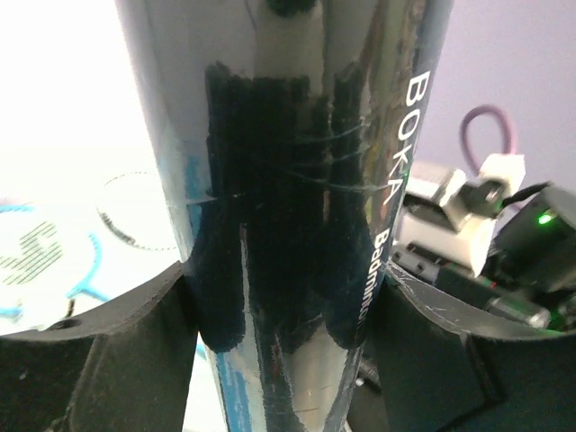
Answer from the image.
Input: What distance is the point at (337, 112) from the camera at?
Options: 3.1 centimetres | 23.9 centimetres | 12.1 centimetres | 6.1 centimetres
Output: 6.1 centimetres
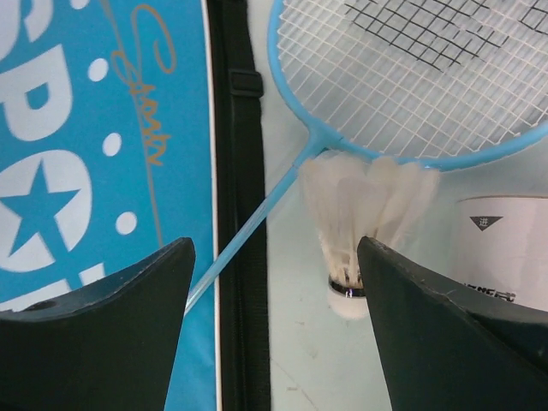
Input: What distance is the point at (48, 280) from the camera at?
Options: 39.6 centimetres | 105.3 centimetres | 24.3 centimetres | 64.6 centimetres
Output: 24.3 centimetres
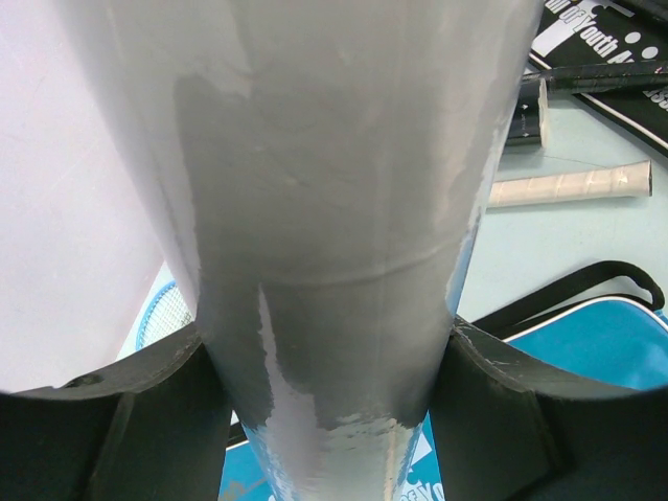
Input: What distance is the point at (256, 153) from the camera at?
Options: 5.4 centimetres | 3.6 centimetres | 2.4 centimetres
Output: 5.4 centimetres
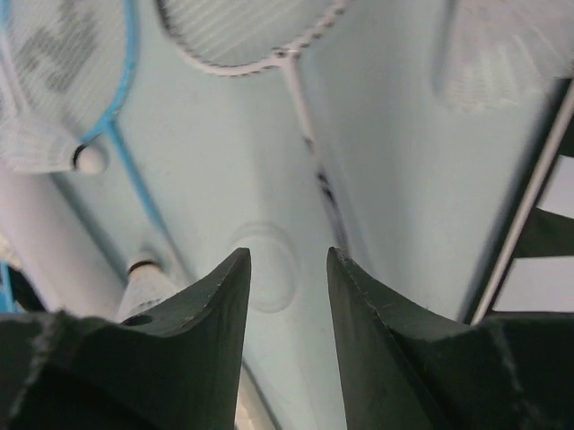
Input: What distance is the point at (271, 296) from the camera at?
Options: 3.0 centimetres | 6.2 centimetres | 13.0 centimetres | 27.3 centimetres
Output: 27.3 centimetres
